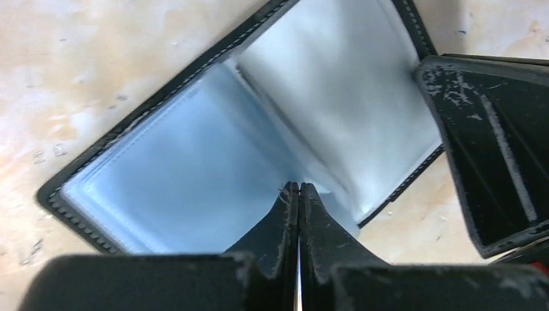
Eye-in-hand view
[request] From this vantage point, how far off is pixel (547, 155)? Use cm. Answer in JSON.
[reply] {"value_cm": 10.3}
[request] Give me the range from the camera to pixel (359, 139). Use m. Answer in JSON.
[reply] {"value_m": 0.156}
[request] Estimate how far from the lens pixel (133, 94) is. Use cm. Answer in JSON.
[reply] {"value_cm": 13.5}
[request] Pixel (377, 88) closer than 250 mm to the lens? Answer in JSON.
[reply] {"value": true}
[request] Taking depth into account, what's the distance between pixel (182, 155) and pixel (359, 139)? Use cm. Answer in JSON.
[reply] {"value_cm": 7.3}
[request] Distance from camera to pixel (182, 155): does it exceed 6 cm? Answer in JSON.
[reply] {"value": true}
